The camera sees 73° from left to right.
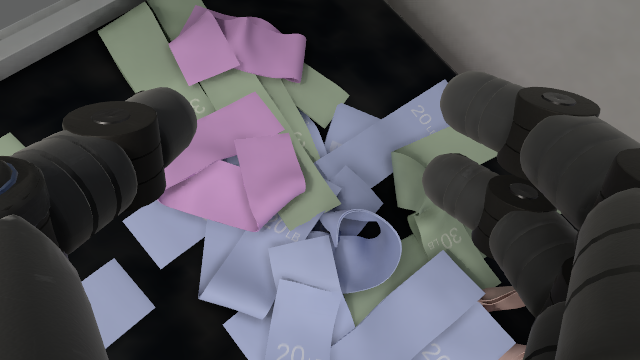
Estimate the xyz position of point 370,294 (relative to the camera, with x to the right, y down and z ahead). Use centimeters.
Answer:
(4.3, 9.7, 36.9)

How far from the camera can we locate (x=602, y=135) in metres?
0.100

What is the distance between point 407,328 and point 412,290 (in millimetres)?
31

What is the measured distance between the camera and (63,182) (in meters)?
0.098

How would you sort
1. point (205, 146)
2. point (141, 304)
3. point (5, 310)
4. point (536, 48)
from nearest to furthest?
point (5, 310), point (141, 304), point (205, 146), point (536, 48)

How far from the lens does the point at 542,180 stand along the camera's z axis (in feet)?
0.359

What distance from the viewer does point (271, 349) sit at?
33.6cm

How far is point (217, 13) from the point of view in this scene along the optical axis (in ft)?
1.430

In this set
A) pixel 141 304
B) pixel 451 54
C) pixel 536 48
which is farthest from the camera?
pixel 451 54

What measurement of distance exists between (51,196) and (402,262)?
0.334 metres

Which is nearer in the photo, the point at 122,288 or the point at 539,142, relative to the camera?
the point at 539,142

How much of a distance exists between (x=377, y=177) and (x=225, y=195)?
144 mm

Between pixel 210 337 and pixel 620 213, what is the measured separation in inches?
12.36

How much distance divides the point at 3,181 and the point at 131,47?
0.344 meters

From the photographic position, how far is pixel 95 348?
0.066 m

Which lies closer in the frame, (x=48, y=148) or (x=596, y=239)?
(x=596, y=239)

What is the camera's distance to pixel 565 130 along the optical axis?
0.351ft

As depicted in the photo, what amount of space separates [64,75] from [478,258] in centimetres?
40.7

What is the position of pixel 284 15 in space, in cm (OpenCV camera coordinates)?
(-3.8, -17.4, 46.2)

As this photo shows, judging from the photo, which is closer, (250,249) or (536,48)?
(250,249)

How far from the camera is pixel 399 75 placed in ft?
1.551

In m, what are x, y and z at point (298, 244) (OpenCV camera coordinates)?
(-0.017, 0.051, 0.348)

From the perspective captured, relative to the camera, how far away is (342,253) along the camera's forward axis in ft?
1.195
